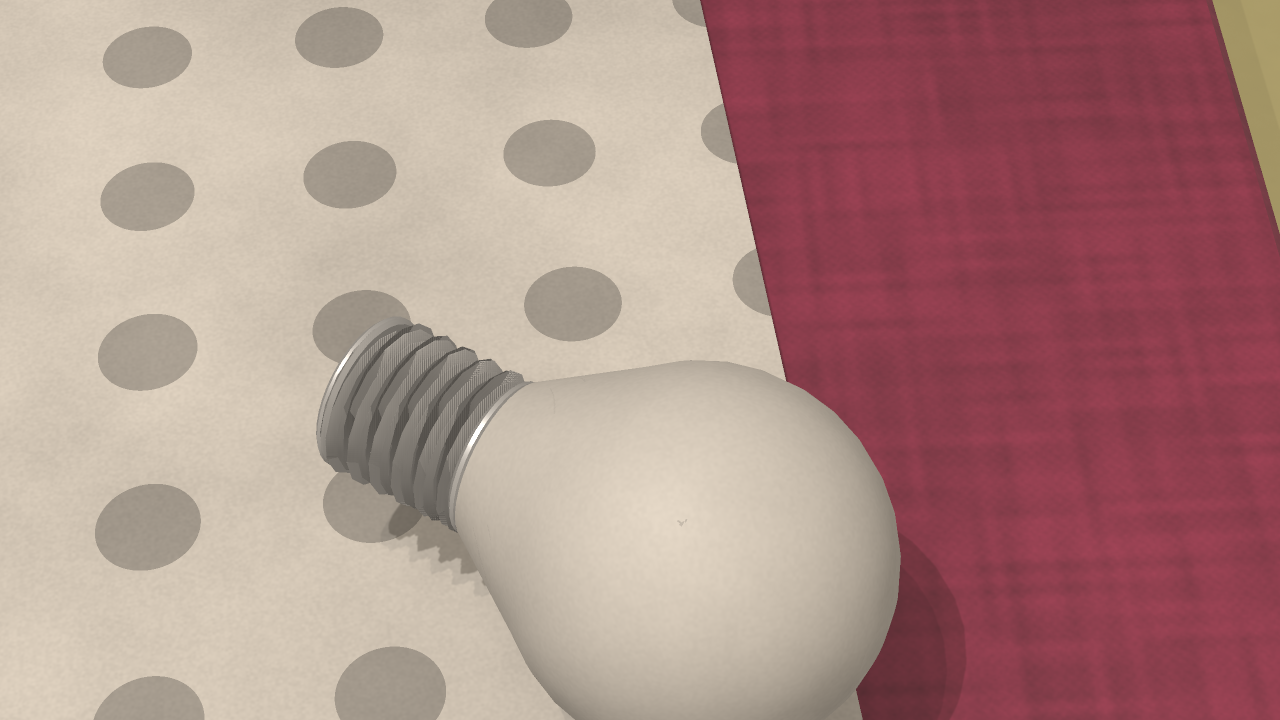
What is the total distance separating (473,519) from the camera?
0.322 meters

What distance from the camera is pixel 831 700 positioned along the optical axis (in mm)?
311

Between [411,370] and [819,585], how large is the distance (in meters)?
0.072

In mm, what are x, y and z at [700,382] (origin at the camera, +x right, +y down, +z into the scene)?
(8, 3, 312)

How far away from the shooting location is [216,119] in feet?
1.384

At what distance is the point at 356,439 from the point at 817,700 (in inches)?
3.10

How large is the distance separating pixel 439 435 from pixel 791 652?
63 millimetres

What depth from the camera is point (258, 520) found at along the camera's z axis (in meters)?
0.365

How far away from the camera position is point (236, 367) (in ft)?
1.262

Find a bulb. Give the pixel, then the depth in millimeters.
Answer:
[637,522], 298 millimeters

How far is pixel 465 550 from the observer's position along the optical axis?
1.183ft

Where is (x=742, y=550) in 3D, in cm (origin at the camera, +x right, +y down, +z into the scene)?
(1.3, 2.5, 29.7)

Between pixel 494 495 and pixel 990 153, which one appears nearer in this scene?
pixel 494 495

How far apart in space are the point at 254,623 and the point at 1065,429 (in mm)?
136

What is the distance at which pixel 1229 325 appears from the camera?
1.280 ft

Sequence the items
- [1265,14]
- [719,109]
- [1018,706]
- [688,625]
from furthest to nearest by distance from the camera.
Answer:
[1265,14] → [719,109] → [1018,706] → [688,625]

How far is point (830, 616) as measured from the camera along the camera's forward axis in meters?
0.302

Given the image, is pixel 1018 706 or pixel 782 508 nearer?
pixel 782 508
